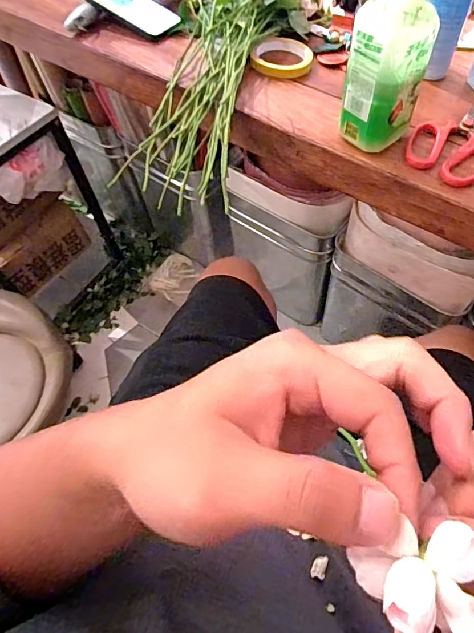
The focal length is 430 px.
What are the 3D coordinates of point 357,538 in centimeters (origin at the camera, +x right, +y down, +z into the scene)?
(4.1, 7.0, 15.0)

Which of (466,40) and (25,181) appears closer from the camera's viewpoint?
(466,40)

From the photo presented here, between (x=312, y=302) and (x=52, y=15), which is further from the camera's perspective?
(x=312, y=302)

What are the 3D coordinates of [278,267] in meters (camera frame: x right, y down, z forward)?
(0.122, -0.145, 1.194)

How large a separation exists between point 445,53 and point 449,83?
0.051 metres

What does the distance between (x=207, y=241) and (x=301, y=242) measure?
374mm

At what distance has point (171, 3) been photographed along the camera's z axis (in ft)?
2.313

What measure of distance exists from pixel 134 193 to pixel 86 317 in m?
0.378

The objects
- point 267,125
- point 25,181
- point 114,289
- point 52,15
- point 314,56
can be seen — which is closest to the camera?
point 267,125

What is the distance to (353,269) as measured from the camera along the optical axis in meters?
0.877

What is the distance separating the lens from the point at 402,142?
1.718 feet

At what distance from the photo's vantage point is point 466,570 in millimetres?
149

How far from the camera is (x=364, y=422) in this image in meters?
0.171

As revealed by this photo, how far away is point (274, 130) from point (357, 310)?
0.687 meters

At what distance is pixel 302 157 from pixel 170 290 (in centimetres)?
81.3

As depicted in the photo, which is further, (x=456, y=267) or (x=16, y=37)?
(x=16, y=37)

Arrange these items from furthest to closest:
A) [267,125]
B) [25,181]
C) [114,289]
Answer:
[114,289], [25,181], [267,125]

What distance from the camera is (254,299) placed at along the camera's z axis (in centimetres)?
80.5

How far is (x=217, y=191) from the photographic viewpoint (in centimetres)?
109.6

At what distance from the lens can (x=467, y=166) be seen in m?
0.496

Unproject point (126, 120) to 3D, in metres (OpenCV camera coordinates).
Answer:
(-0.245, -0.453, 0.985)

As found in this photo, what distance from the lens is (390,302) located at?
0.879 meters

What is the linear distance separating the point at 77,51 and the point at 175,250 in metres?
0.699
